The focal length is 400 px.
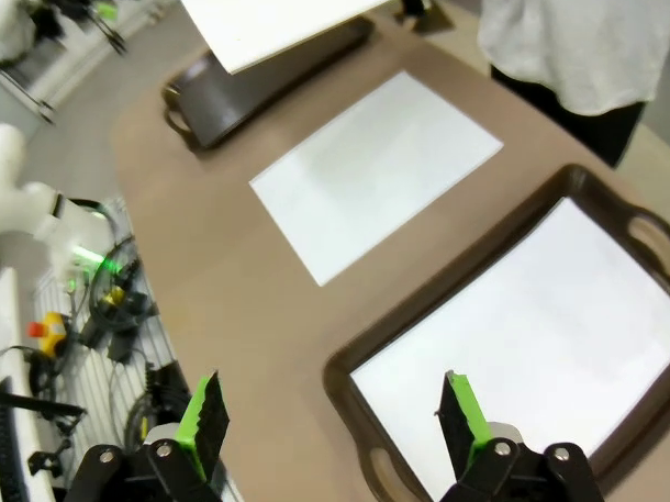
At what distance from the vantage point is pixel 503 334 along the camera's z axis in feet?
1.219

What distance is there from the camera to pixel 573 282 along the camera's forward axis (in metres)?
0.366

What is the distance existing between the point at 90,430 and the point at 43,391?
0.697 feet

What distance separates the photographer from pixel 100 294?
2.535ft

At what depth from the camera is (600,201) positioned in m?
0.381

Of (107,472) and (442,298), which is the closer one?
(107,472)

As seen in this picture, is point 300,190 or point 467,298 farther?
point 300,190

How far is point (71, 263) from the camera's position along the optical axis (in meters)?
0.762

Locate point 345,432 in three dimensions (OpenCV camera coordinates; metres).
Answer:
(0.011, 0.191, 0.388)

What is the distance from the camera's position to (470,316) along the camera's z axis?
0.391m

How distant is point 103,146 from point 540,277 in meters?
2.911

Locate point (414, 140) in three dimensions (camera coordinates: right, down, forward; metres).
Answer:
(0.107, -0.149, 0.513)

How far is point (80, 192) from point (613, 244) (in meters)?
2.890

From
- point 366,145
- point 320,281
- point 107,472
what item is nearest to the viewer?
point 107,472

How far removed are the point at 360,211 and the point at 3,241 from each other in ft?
12.044

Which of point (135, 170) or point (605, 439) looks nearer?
point (605, 439)

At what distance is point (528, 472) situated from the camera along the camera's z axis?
8.0 centimetres

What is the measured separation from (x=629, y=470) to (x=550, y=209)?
295 mm

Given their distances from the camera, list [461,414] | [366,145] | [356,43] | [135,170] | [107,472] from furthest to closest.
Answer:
[135,170]
[356,43]
[366,145]
[461,414]
[107,472]

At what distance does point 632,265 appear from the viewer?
34.7 cm

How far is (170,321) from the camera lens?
0.525 meters

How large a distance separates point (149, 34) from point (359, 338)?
3.860 meters

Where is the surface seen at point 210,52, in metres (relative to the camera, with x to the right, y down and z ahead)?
(-0.266, -0.429, 0.750)
